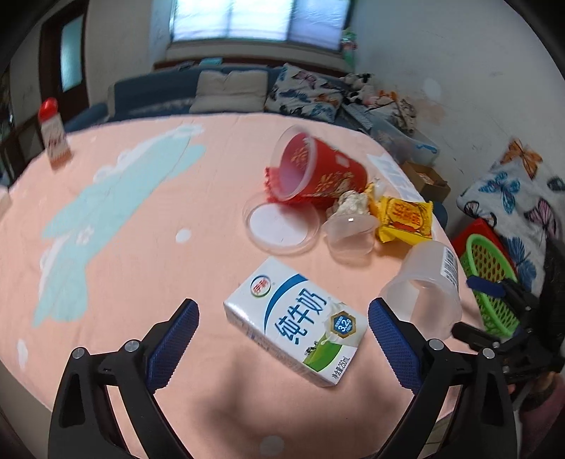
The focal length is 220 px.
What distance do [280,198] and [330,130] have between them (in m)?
0.41

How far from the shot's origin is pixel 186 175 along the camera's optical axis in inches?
12.76

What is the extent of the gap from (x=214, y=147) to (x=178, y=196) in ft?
0.52

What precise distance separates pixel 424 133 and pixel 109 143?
1613 millimetres

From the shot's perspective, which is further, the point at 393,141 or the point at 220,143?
the point at 393,141

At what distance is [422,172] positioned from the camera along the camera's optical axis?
1082mm

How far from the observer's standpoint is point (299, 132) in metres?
0.24

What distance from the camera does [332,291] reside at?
0.740 feet

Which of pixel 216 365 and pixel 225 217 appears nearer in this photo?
pixel 216 365

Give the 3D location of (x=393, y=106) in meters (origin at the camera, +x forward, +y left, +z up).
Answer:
(1.192, -0.802, 0.957)

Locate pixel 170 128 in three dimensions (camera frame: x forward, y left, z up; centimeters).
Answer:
(44.4, 28.2, 28.2)

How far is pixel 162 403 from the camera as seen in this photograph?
0.411ft

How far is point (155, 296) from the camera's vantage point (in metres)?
0.19

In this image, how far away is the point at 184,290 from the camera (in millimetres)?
201

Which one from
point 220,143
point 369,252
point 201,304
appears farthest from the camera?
point 220,143

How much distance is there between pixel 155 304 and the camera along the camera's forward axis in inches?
7.28

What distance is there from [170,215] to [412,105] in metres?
1.65
